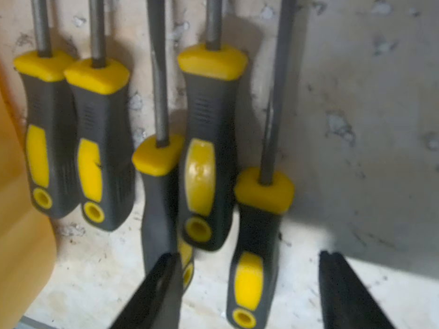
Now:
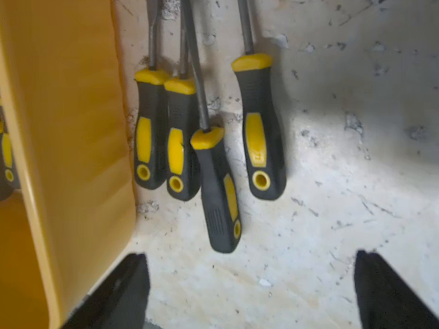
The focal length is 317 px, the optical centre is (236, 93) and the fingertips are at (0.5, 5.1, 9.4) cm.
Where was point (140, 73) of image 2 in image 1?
[21, 60]
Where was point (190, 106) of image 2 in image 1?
[109, 111]
